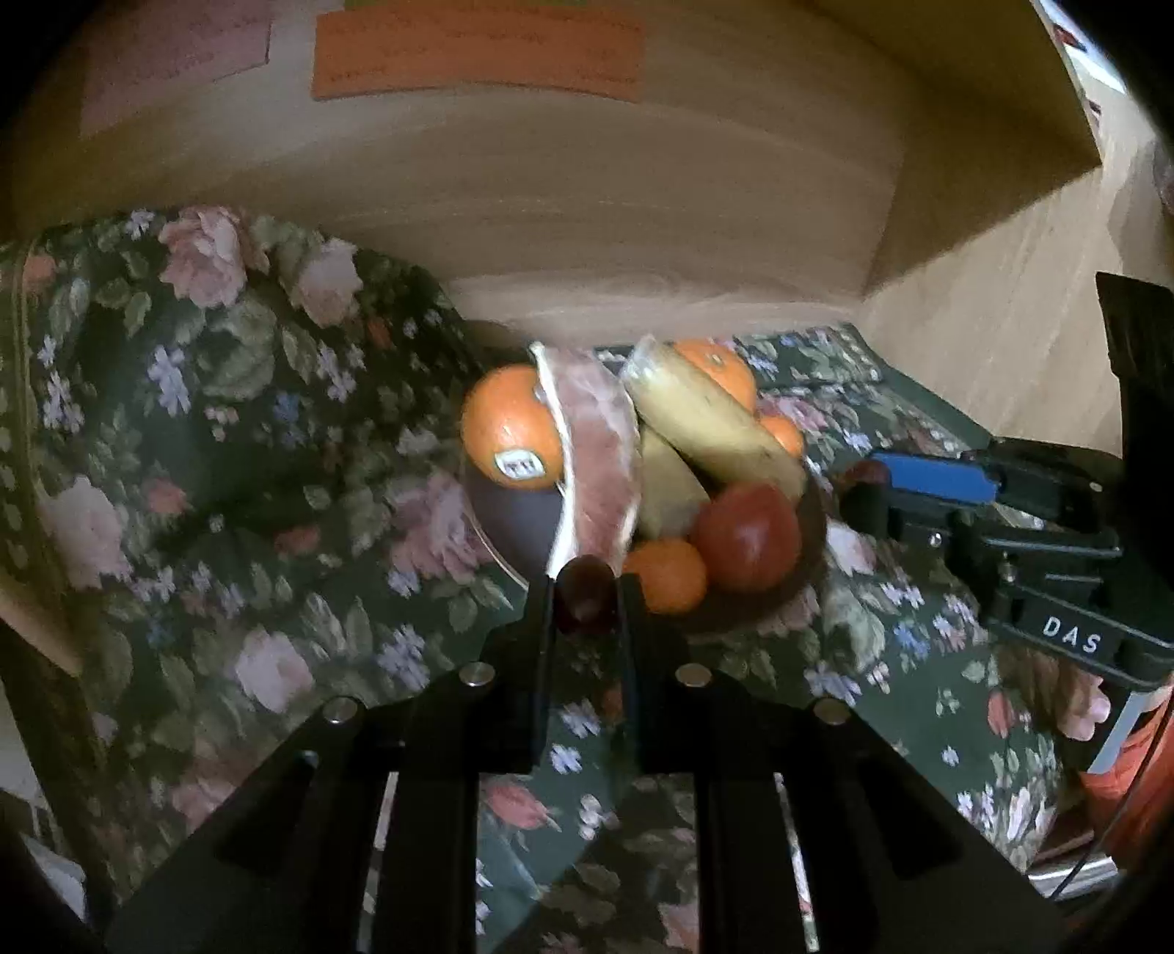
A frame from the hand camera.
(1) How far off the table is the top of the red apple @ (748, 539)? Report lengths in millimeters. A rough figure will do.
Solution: Its top is 47 mm up.
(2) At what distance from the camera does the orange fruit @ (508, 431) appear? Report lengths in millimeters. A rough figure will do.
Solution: The orange fruit @ (508, 431) sits about 186 mm away.
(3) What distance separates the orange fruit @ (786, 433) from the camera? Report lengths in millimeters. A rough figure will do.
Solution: 226 mm.
